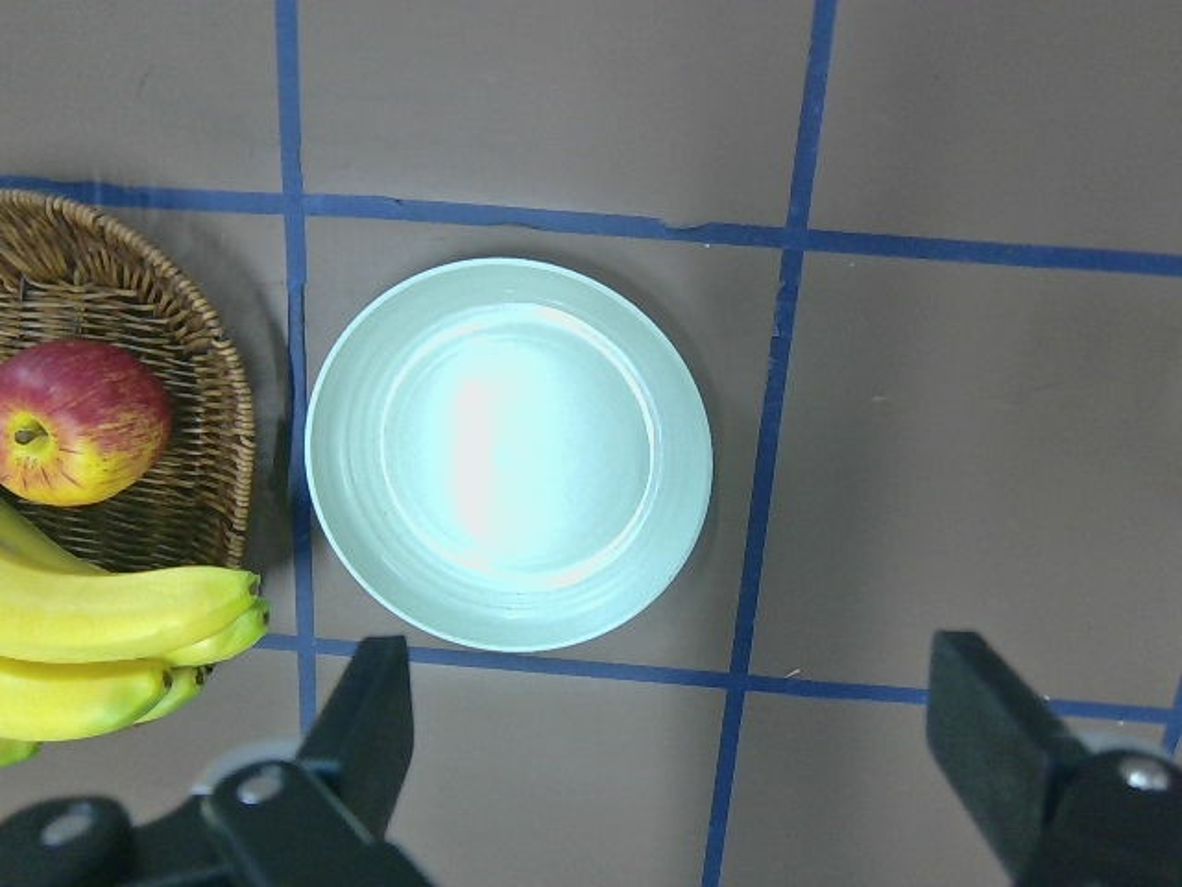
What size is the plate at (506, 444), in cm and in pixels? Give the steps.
Real span ≈ 19.8 cm
Edge pixels: (305, 454), (711, 454)
Span in pixels = 711 - 305 = 406 px
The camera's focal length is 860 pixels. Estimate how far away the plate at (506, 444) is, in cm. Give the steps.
Depth = focal length · real span / span in pixels = 860 · 19.8 / 406 = 41.9 cm
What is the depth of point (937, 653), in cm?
14.1
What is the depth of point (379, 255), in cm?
41.8
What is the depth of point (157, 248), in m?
0.422
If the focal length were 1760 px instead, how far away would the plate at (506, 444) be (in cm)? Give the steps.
Depth = focal length · real span / span in pixels = 1760 · 19.8 / 406 = 85.8 cm
